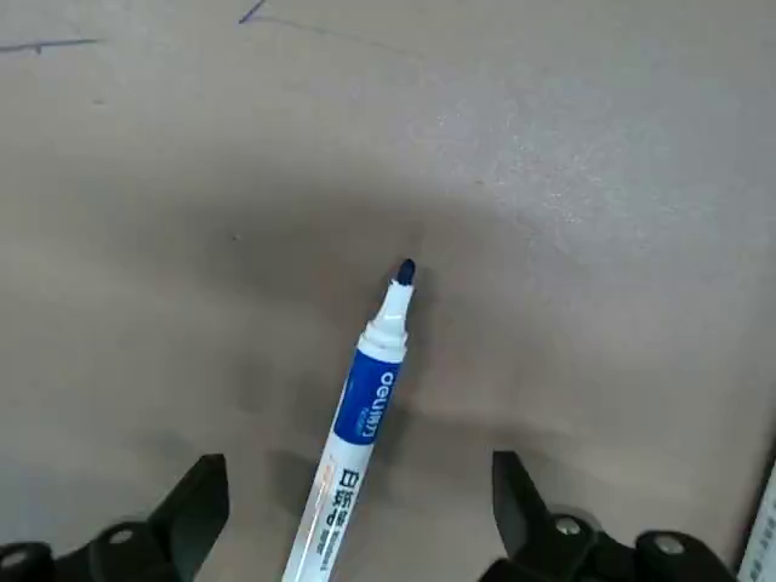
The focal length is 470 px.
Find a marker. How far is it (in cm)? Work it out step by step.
Position in the image: (352, 441)
Edges: (333, 416), (377, 430)
Size in pixels = sqrt((377 - 333)^2 + (430 - 416)^2) = 46 px
Physical size ≈ 1.4 cm
Distance = focal length * physical size / size in pixels = 470 * 1.4 / 46 = 14.3 cm
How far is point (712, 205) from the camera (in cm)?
13.3
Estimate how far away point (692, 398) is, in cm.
14.3
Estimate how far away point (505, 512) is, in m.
0.120
